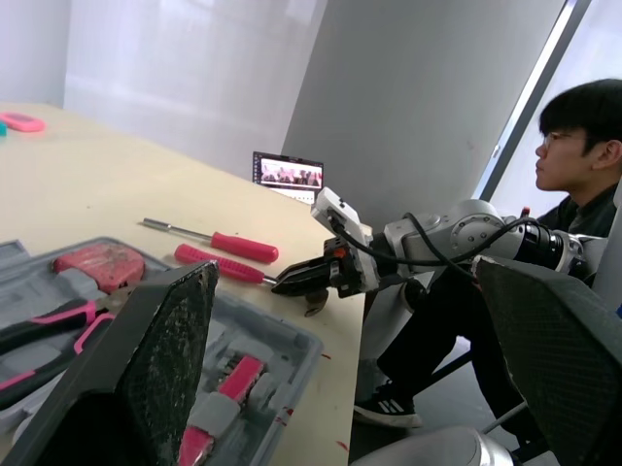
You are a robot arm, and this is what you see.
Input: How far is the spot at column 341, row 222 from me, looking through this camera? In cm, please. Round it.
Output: 36 cm.
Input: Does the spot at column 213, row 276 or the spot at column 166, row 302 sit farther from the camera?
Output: The spot at column 213, row 276.
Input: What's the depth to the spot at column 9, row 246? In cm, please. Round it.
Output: 30 cm.
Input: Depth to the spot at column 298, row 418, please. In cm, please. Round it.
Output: 27 cm.
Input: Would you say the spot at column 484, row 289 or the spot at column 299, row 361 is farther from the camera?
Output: The spot at column 299, row 361.
